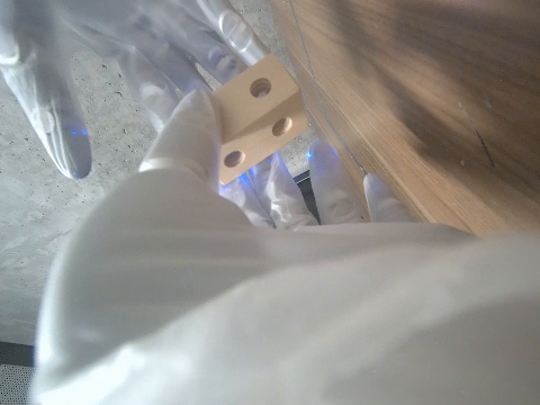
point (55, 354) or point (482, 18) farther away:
Point (482, 18)
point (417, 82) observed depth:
158 mm
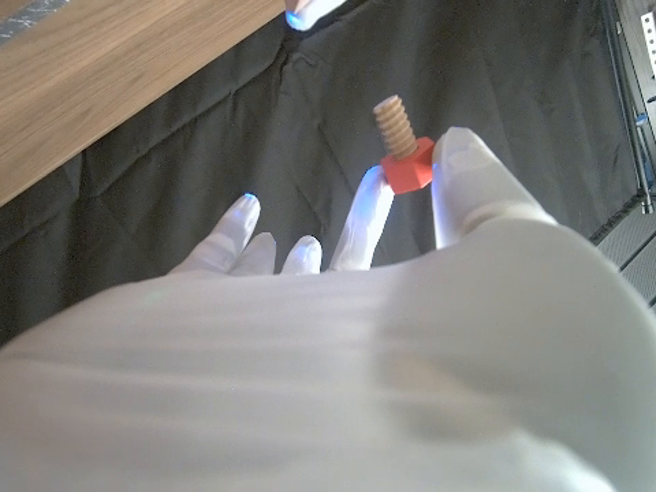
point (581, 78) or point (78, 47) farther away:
Point (581, 78)
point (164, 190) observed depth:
496 mm
